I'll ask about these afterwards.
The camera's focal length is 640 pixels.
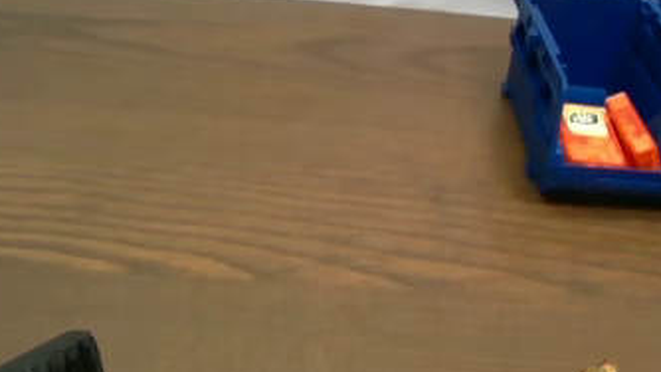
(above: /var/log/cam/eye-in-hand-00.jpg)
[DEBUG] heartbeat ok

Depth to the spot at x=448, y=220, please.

Close to 37.1 centimeters.

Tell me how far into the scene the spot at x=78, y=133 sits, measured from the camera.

Maybe 42.0 centimeters.

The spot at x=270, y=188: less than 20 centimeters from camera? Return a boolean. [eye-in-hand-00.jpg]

false

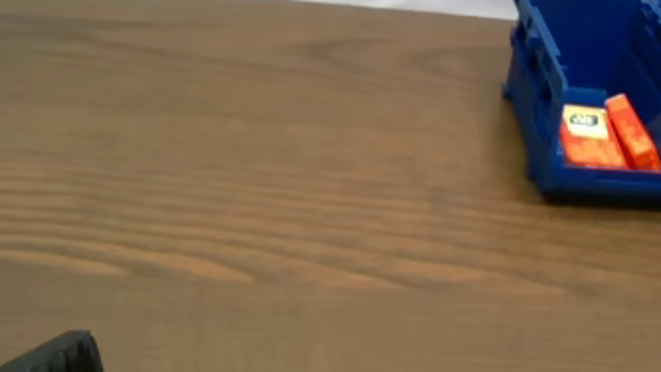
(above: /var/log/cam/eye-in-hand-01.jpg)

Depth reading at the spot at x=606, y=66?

The depth is 48.8 centimeters.

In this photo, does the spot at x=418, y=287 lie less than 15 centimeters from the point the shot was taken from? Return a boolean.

false

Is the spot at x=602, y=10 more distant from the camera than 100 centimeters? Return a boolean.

false

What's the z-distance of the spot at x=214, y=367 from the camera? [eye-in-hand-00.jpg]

That's 29.0 centimeters.

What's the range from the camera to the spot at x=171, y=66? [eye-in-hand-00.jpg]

It's about 49.3 centimeters away.

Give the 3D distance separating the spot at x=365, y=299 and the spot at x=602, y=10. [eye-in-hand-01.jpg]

About 30.7 centimeters apart.

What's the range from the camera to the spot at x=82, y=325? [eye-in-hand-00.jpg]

I'd estimate 30.6 centimeters.

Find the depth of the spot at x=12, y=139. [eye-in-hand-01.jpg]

Looks like 41.6 centimeters.

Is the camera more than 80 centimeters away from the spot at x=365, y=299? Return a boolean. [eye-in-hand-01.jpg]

false

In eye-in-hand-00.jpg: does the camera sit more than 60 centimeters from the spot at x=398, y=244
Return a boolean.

false

